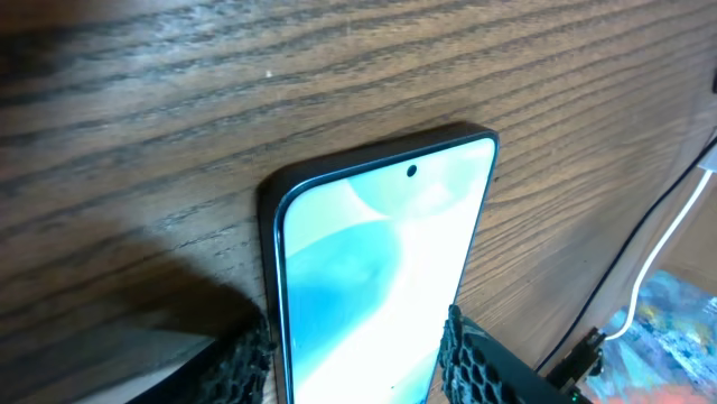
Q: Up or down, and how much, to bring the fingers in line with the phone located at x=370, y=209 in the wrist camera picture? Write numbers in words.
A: three centimetres up
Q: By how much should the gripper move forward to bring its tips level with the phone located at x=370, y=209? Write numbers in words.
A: one centimetre
